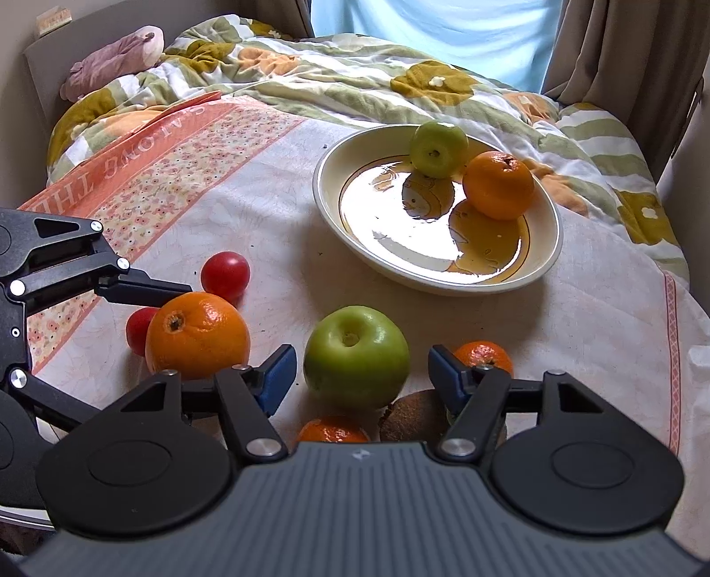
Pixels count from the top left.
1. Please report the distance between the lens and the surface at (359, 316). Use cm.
13.4 cm
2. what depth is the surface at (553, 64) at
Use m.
0.897 m
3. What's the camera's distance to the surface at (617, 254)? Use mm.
259 mm
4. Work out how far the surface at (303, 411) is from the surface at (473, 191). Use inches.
7.9 in
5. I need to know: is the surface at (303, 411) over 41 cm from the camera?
No
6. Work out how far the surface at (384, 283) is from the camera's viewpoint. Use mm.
223 mm
